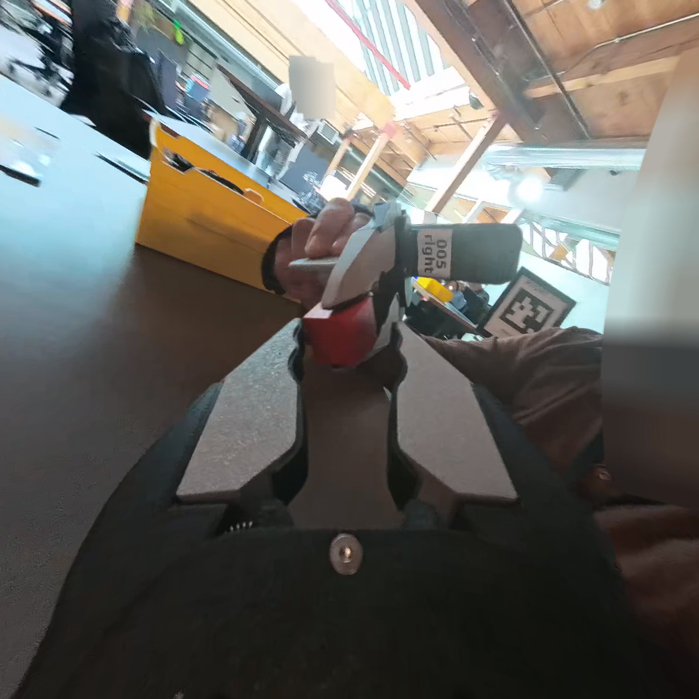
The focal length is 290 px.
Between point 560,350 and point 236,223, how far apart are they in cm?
44.5

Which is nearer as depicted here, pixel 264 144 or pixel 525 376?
pixel 525 376

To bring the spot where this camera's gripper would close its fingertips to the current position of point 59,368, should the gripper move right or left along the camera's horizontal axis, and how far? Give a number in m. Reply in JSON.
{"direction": "left", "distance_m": 0.164}

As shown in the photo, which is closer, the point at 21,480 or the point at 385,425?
the point at 21,480

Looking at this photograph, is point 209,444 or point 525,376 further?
point 525,376

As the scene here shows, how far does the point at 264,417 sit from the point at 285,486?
0.063 ft

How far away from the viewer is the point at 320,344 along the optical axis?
0.130 m

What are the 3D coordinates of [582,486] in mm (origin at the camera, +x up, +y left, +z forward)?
(-153, -259, 327)

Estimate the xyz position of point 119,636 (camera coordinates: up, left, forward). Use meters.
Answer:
(-0.040, 0.032, 0.041)

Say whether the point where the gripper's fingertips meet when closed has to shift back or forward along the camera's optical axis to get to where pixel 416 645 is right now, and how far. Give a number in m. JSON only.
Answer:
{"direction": "back", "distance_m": 0.112}

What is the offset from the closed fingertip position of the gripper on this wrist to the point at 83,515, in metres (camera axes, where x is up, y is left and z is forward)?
(-0.084, 0.112, -0.029)

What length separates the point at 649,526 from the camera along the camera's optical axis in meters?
0.272

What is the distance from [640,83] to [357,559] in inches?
187.25

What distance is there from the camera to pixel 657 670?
0.240m

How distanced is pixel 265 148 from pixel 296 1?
136.48 inches

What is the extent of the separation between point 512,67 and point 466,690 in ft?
17.253

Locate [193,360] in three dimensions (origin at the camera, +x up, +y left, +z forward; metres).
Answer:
(-0.009, 0.124, 0.233)

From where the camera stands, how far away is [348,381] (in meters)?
0.359

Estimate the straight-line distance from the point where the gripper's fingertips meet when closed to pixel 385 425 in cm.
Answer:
20.6

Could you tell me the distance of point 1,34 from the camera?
132.27 inches

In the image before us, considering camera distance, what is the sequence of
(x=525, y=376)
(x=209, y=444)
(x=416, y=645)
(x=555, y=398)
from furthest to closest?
(x=525, y=376)
(x=555, y=398)
(x=209, y=444)
(x=416, y=645)

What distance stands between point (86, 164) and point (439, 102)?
20.379ft

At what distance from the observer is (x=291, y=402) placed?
0.282ft

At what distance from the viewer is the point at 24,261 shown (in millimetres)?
212

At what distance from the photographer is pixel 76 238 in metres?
0.267

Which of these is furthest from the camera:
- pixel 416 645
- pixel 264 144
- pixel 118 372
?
pixel 264 144

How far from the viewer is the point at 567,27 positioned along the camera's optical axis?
9.683 ft
